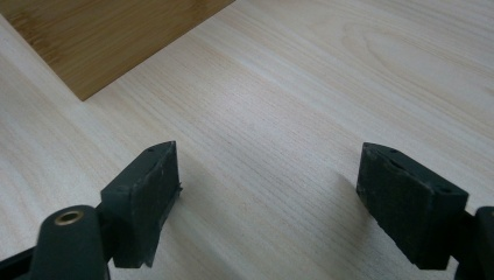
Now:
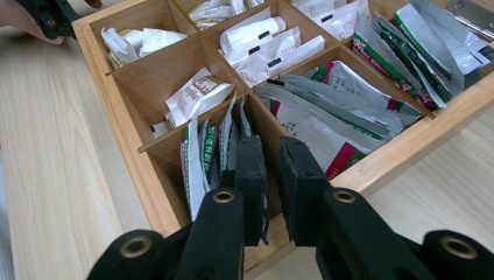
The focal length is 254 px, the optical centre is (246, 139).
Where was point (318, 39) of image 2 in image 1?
out of view
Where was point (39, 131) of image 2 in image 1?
out of view
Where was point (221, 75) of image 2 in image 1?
out of view
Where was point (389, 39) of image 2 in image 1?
out of view
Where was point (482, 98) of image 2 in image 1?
out of view
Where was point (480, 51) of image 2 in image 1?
out of view
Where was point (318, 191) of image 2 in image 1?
on the gripper
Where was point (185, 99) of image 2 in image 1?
out of view
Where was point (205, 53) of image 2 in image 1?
out of view
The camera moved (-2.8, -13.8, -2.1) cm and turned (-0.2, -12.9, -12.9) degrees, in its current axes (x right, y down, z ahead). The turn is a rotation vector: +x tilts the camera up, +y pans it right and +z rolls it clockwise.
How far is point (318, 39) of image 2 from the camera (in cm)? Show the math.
Same point in image 1: out of view, so can't triangulate
Depth by eye ~ 17.0 cm
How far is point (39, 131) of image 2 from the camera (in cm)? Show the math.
Same point in image 1: out of view, so can't triangulate
Depth by eye ~ 24.5 cm
